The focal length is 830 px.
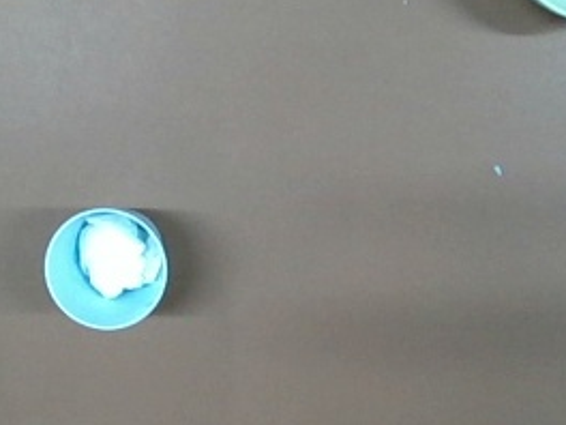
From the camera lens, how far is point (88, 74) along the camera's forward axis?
573 mm

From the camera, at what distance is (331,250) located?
0.60m

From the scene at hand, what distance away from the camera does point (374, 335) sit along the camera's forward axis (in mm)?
610

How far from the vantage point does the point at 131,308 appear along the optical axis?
548 mm

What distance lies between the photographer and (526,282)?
61.1cm

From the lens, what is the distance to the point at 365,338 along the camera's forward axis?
0.61 meters

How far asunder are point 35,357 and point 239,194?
193 millimetres

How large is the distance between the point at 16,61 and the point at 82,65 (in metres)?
0.05

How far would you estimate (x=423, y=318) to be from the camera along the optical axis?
610mm

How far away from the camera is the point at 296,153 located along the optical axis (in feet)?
1.93

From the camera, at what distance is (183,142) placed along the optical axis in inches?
22.99

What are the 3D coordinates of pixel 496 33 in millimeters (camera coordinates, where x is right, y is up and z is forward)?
(144, 122, 586)

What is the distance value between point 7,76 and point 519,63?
14.00 inches

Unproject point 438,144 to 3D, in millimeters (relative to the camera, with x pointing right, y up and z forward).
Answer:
(107, 47, 594)

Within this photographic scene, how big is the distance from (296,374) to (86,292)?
6.52 inches

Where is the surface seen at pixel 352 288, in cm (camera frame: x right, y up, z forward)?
(4.9, -5.5, 60.4)

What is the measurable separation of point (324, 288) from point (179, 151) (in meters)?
0.14

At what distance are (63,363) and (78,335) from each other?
0.080ft
